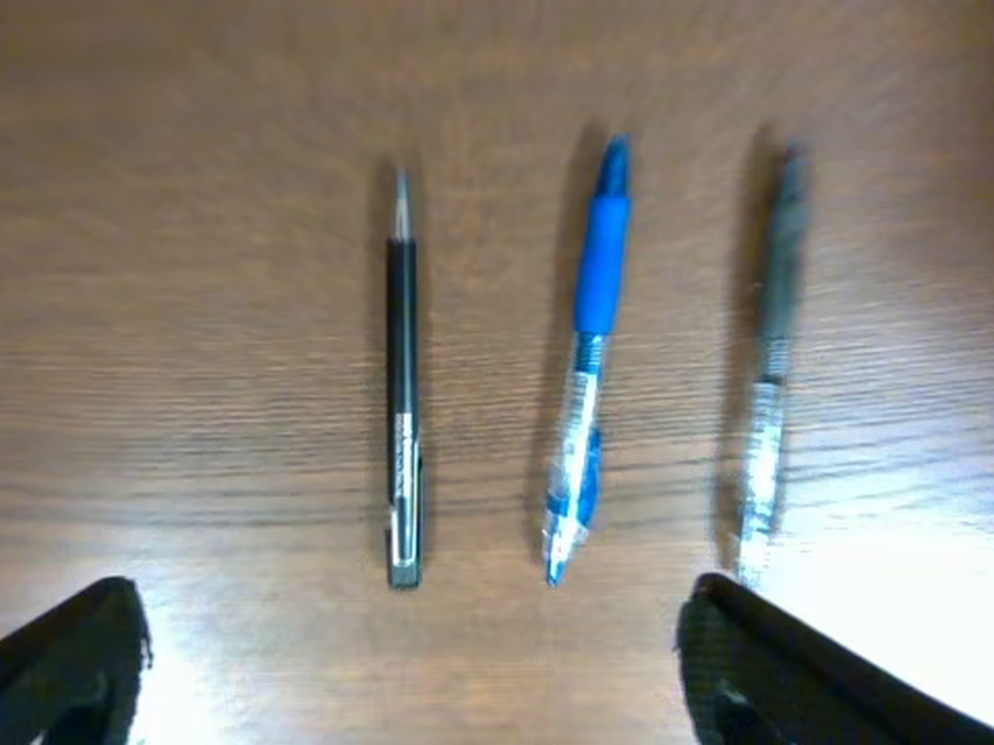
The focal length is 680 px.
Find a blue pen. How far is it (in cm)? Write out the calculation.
Location: (576, 462)
Edge pixels: (561, 581), (617, 135)
Size in pixels = sqrt((617 - 561)^2 + (581 - 135)^2) = 450 px
Physical size: about 14.7 cm
Depth = focal length * physical size / size in pixels = 680 * 14.7 / 450 = 22.2 cm
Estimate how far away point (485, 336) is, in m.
0.216
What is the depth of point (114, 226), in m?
0.212
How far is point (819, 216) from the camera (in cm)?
20.2
